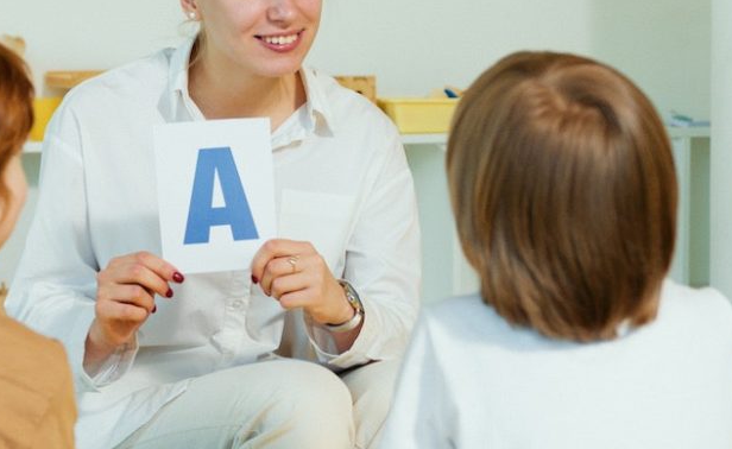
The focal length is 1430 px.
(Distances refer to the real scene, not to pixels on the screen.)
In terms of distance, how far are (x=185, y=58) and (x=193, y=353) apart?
50cm

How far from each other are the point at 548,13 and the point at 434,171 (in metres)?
0.71

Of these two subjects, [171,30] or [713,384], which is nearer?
[713,384]

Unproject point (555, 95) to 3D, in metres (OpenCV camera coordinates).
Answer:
(0.18, -0.12, 1.34)

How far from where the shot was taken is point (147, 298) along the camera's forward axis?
6.39 ft

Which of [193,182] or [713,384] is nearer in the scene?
[713,384]

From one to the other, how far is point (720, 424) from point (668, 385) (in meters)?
0.08

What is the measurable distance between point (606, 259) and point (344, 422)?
805mm

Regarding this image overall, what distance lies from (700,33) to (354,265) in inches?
115

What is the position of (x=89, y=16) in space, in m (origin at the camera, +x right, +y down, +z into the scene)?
(-0.82, -0.62, 4.26)

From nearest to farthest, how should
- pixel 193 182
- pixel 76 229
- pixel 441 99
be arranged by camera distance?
pixel 193 182, pixel 76 229, pixel 441 99

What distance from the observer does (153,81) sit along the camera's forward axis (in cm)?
243

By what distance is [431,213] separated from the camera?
15.3 ft

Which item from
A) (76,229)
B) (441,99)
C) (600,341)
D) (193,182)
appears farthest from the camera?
(441,99)

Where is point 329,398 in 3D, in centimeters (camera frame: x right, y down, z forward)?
(-5, 25, 204)

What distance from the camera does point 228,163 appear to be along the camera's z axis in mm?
1967

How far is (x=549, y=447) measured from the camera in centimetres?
132

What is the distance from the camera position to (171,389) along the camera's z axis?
7.11 feet

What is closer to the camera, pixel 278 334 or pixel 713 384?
pixel 713 384

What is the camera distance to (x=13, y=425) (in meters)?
1.28

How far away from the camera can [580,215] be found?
132 centimetres

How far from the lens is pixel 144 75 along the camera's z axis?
2.44 metres

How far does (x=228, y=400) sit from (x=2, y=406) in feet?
2.59
